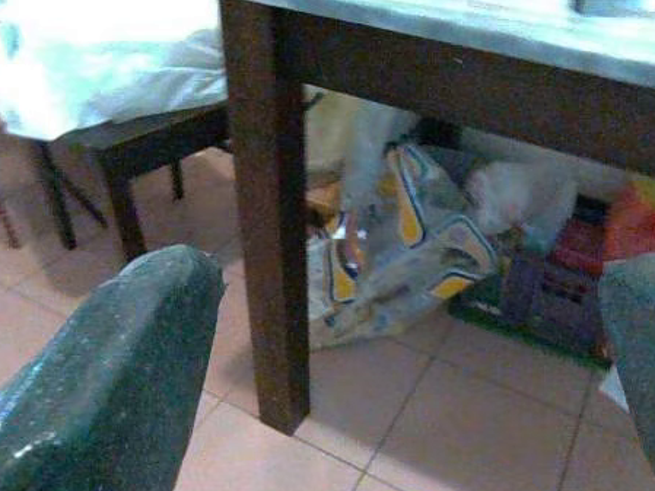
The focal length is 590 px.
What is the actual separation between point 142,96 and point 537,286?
28.45 inches

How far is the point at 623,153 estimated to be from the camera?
0.43 meters

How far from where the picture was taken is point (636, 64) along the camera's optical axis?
0.37 m

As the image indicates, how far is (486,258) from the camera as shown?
3.262 feet

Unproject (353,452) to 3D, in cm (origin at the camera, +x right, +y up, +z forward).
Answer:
(4.2, -32.0, 90.9)

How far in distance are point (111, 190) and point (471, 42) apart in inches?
24.39

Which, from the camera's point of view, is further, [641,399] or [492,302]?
[492,302]

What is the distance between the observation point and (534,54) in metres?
0.40

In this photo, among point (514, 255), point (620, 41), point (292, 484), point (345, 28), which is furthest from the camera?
point (514, 255)

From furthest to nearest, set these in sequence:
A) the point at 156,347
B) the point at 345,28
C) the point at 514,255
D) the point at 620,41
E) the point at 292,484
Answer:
the point at 514,255 → the point at 292,484 → the point at 345,28 → the point at 620,41 → the point at 156,347

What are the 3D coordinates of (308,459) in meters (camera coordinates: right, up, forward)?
(-0.028, -0.327, 0.902)

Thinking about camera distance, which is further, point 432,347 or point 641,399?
point 432,347

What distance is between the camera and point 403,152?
3.103 feet

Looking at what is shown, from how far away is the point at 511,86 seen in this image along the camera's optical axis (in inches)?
17.93

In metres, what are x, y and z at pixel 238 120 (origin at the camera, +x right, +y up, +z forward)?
(-0.090, 0.129, 0.614)

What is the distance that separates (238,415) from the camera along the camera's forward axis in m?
0.96

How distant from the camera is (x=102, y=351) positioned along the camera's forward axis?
0.07 m

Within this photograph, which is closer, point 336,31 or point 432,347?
point 336,31

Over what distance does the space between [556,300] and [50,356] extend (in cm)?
105.6

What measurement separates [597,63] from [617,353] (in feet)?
1.15

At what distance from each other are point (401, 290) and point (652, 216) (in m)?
0.42

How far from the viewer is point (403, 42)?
1.597 feet

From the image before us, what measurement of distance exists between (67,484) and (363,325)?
1.00 meters
